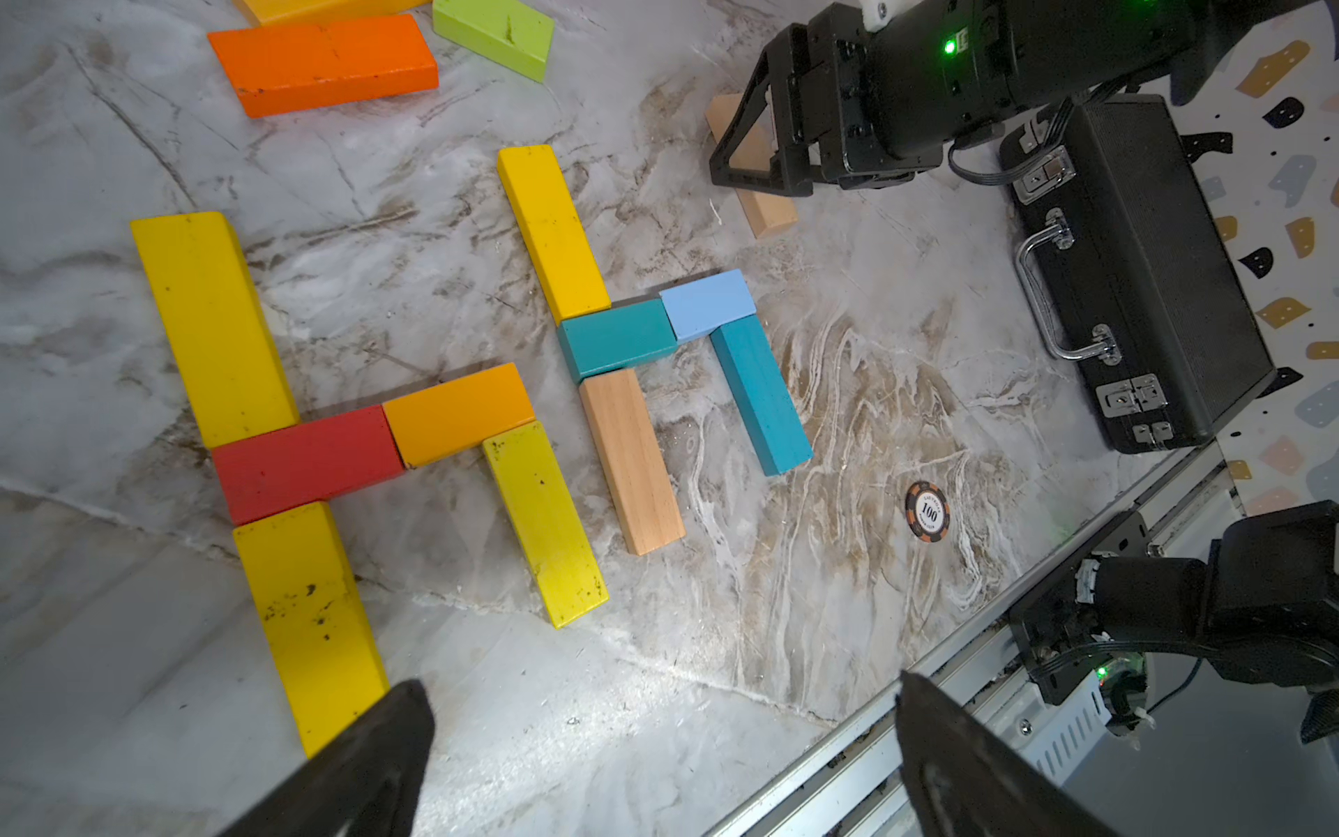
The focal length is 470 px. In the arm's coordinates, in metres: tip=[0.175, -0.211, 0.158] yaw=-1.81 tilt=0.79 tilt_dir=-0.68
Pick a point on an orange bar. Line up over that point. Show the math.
Orange bar: pixel (326, 61)
Where the gripper would land: (540, 617)
Offset right in the image ≈ -0.116 m
Offset up in the image ≈ 0.240 m
Image right, in the arm's axes = (cos(yaw), sin(yaw)) = (cos(-1.81), sin(-1.81)) = (-0.237, -0.972)
Image up, in the arm's axes = (-sin(yaw), cos(yaw)) = (0.972, -0.237)
Move = offset right · image right + offset up · image up = -0.116 · (-0.237, -0.972) + 0.240 · (0.972, -0.237) = (0.261, 0.056) m
New position = tip + move = (0.175, -0.211) + (0.261, 0.056) = (0.436, -0.155) m
Distance to move = √(0.261² + 0.056²) = 0.267 m
Lined up before moving (within 0.02 m)? 0.267 ≥ 0.02, so no
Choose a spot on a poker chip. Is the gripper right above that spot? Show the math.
Poker chip: pixel (928, 511)
Where the gripper would land: (540, 617)
Offset right in the image ≈ 0.265 m
Offset up in the image ≈ 0.055 m
Image right, in the arm's axes = (cos(yaw), sin(yaw)) = (cos(-1.81), sin(-1.81)) = (-0.237, -0.972)
Image up, in the arm's axes = (-sin(yaw), cos(yaw)) = (0.972, -0.237)
Move = offset right · image right + offset up · image up = 0.265 · (-0.237, -0.972) + 0.055 · (0.972, -0.237) = (-0.009, -0.271) m
New position = tip + move = (0.175, -0.211) + (-0.009, -0.271) = (0.166, -0.482) m
Distance to move = √((-0.009)² + (-0.271)²) = 0.271 m
Lined up (within 0.02 m)? 0.271 ≥ 0.02, so no
